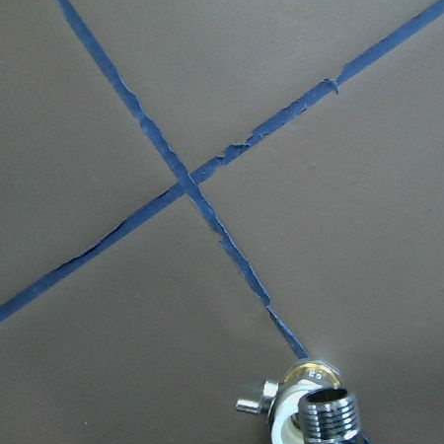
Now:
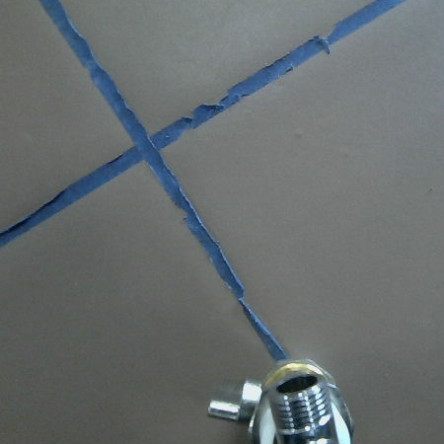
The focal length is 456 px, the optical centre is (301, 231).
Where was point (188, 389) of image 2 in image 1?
[228, 379]
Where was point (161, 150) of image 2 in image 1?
[199, 184]
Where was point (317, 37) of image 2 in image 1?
[327, 80]
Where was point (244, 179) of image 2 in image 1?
[268, 206]
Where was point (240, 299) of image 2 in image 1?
[267, 306]
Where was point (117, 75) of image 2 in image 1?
[162, 123]
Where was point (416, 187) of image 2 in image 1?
[416, 208]
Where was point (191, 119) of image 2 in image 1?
[223, 158]
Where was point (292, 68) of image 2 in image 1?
[306, 108]
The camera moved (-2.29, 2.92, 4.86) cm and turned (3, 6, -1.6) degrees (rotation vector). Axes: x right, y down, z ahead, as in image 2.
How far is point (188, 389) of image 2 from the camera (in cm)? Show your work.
Match in image 1: (228, 379)
Lens distortion: small
Corrected for the turn = (228, 379) rotated by (-3, -6, 1.6) degrees = (171, 407)
Parallax in y = 407 − 389 = 18 px
Pixels from centre = 407 − 231 = 176 px
Depth = (focal length × move down − pixels from centre × move ahead) ÷ parallax = (456 × 2.92 − 176 × 4.86) ÷ 18 = (1331.52 − 855.36) ÷ 18 = 476.16 ÷ 18 = 26.5 cm
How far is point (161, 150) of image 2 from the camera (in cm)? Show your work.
Match in image 1: (199, 184)
Lens distortion: small
Corrected for the turn = (199, 184) rotated by (-3, -6, 1.6) degrees = (149, 203)
Parallax in y = 203 − 150 = 53 px
Pixels from centre = 203 − 231 = -28 px
Depth = (focal length × move down − pixels from centre × move ahead) ÷ parallax = (456 × 2.92 − (-28) × 4.86) ÷ 53 = (1331.52 − (-136.08)) ÷ 53 = 1467.6 ÷ 53 = 27.7 cm
